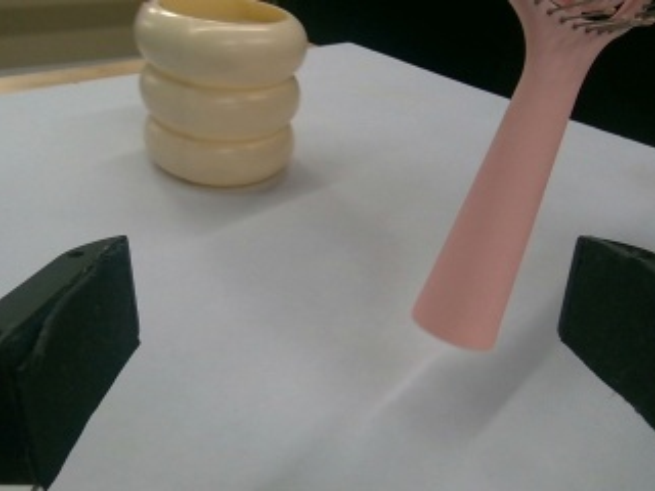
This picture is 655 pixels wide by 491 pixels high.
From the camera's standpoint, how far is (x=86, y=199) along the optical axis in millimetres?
261

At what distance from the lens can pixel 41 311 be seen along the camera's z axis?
0.204ft

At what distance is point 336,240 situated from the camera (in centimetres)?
26.9

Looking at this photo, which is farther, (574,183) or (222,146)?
(574,183)

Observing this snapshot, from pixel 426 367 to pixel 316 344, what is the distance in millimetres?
51

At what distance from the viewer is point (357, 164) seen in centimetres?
35.3

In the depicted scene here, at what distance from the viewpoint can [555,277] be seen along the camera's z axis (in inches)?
10.74

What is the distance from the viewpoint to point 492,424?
0.187 meters

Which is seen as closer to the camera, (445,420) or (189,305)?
(445,420)

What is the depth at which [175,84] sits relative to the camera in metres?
0.253

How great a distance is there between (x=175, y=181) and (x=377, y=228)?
0.137m

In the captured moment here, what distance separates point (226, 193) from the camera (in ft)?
0.949

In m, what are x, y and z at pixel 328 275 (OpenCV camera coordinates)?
(0.000, 0.016, 0.244)

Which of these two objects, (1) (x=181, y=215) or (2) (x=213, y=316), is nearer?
(2) (x=213, y=316)

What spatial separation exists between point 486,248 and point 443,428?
7.6 cm

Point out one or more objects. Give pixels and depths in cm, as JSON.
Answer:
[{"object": "cream cup", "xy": [220, 93], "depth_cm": 25.3}, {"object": "handle", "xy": [502, 203], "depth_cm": 16.0}]

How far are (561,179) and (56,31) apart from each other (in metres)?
1.490

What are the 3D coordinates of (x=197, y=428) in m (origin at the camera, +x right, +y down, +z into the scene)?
(-0.049, 0.069, 0.163)
